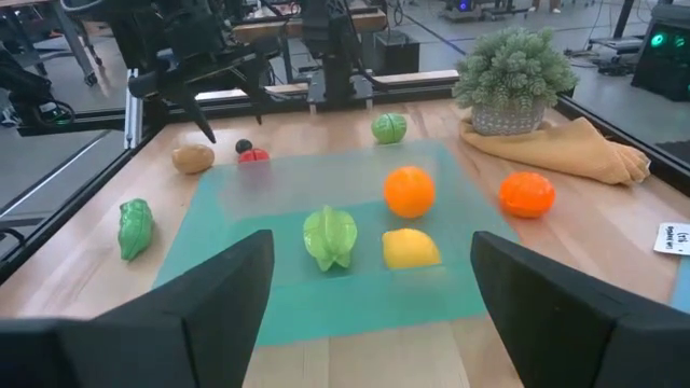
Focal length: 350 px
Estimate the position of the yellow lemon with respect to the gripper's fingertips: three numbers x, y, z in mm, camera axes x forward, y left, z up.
[182, -45, -31]
